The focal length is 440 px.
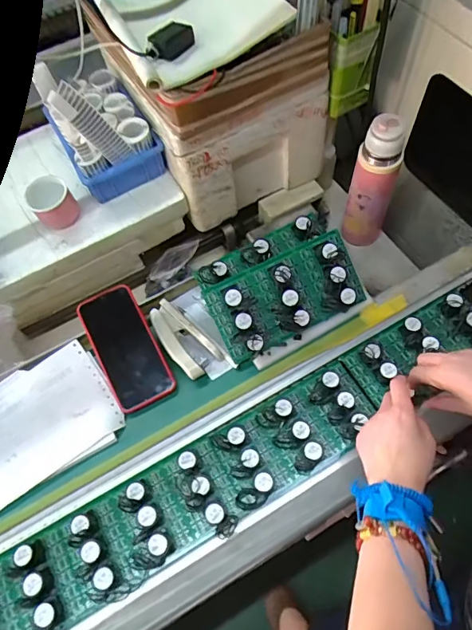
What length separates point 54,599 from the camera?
48.8 centimetres

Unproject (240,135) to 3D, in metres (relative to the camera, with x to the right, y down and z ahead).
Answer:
(0.006, -0.254, 0.628)

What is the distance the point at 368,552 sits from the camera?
0.363 metres

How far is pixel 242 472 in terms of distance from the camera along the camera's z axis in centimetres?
53.7

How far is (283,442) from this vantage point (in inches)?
21.73

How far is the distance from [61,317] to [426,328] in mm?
560

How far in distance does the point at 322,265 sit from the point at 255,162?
0.712 ft

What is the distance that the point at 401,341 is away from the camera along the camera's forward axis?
609 mm

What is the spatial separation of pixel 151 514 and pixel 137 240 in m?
0.400

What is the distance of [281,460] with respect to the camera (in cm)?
54.4

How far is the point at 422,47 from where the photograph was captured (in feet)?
2.085

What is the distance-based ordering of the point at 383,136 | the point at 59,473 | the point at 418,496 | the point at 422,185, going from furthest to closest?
1. the point at 422,185
2. the point at 383,136
3. the point at 59,473
4. the point at 418,496

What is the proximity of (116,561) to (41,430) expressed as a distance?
18.5 centimetres

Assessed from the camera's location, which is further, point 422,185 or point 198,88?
point 422,185

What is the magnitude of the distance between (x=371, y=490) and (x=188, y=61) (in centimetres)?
51.4

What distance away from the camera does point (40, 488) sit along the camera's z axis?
1.762ft

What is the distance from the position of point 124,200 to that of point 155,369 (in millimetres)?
275

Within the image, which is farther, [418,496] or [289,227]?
[289,227]

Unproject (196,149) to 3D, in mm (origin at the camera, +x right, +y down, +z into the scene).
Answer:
(-54, -227, 610)

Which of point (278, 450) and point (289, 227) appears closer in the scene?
point (278, 450)

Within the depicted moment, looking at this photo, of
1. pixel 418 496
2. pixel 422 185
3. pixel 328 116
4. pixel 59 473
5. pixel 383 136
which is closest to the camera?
pixel 418 496

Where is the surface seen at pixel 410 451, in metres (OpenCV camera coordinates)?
(0.168, 0.132, 0.428)

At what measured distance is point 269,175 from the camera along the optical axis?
2.442 feet
